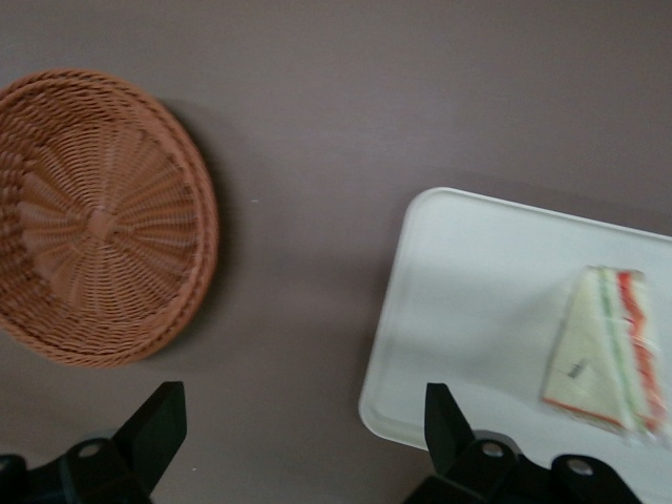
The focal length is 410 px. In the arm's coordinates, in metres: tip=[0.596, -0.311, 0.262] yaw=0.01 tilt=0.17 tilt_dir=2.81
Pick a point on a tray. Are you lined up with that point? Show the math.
Tray: pixel (462, 305)
Where the gripper would land: (365, 281)
Gap right in the image ≈ 0.095 m
Gap up in the image ≈ -0.022 m
Image right, in the arm's axes = (cos(yaw), sin(yaw)) = (cos(0.01), sin(0.01)) = (1.000, 0.010)
Image up, in the arm's axes = (-sin(yaw), cos(yaw)) = (-0.010, 1.000)
Move = gap right * image right + gap up * image up = 0.095 * (1.000, 0.010) + (-0.022) * (-0.010, 1.000) = (0.095, -0.021) m
Goal = tip + move = (0.596, -0.311) + (0.095, -0.021) = (0.691, -0.332) m
Length of the move = sqrt(0.095^2 + (-0.021)^2) = 0.097 m
Lined up (within 0.02 m)? 0.097 >= 0.02, so no
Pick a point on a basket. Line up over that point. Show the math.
Basket: pixel (95, 215)
Where the gripper would land: (365, 281)
Gap right in the image ≈ -0.289 m
Gap up in the image ≈ 0.070 m
Image right, in the arm's axes = (cos(yaw), sin(yaw)) = (cos(0.01), sin(0.01)) = (1.000, 0.010)
Image up, in the arm's axes = (-sin(yaw), cos(yaw)) = (-0.010, 1.000)
Move = gap right * image right + gap up * image up = -0.289 * (1.000, 0.010) + 0.070 * (-0.010, 1.000) = (-0.290, 0.067) m
Goal = tip + move = (0.596, -0.311) + (-0.290, 0.067) = (0.306, -0.244) m
Length of the move = sqrt((-0.290)^2 + 0.067^2) = 0.298 m
Lined up already (within 0.02 m)? 0.298 >= 0.02, so no
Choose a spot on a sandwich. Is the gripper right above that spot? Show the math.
Sandwich: pixel (609, 352)
Where the gripper would land: (365, 281)
Gap right in the image ≈ 0.228 m
Gap up in the image ≈ -0.063 m
Image right, in the arm's axes = (cos(yaw), sin(yaw)) = (cos(0.01), sin(0.01)) = (1.000, 0.010)
Image up, in the arm's axes = (-sin(yaw), cos(yaw)) = (-0.010, 1.000)
Move = gap right * image right + gap up * image up = 0.228 * (1.000, 0.010) + (-0.063) * (-0.010, 1.000) = (0.229, -0.061) m
Goal = tip + move = (0.596, -0.311) + (0.229, -0.061) = (0.825, -0.372) m
Length of the move = sqrt(0.229^2 + (-0.061)^2) = 0.237 m
Lined up (within 0.02 m)? 0.237 >= 0.02, so no
